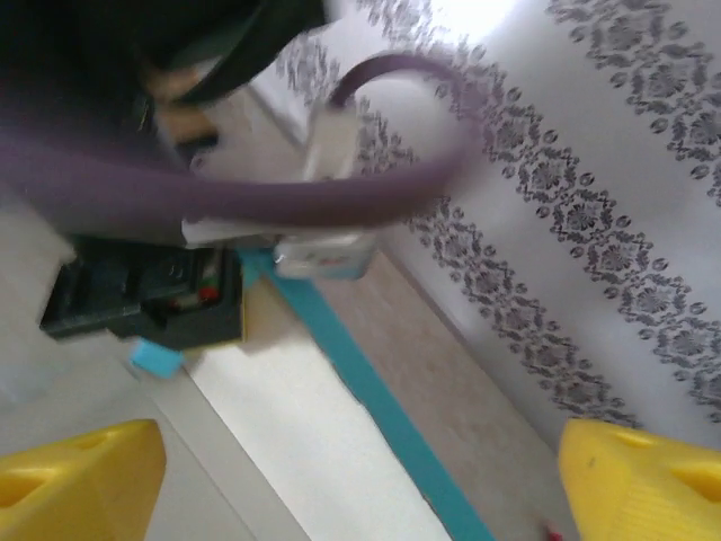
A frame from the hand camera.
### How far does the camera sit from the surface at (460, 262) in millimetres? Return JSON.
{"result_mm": 566}

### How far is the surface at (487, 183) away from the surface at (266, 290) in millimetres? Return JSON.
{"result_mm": 376}

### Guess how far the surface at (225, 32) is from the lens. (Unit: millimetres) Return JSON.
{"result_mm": 122}

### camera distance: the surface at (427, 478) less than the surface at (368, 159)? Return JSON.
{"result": true}

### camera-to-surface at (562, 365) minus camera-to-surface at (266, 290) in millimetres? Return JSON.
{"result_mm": 324}

